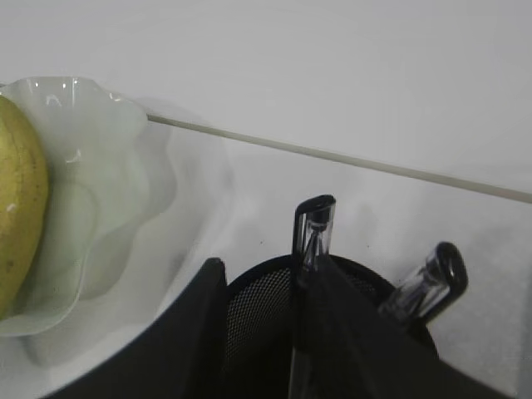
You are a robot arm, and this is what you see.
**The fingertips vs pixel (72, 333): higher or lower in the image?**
higher

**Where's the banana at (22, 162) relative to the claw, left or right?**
left

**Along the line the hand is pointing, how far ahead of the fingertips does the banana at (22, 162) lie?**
190 mm

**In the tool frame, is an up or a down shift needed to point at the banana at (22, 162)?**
down

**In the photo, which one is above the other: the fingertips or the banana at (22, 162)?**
the banana at (22, 162)

